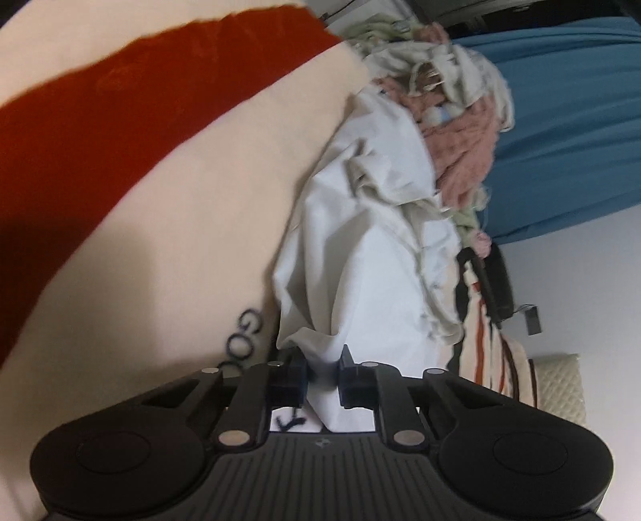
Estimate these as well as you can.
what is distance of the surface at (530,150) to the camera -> 1.30 metres
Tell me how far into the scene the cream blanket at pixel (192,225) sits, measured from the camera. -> 0.13 metres
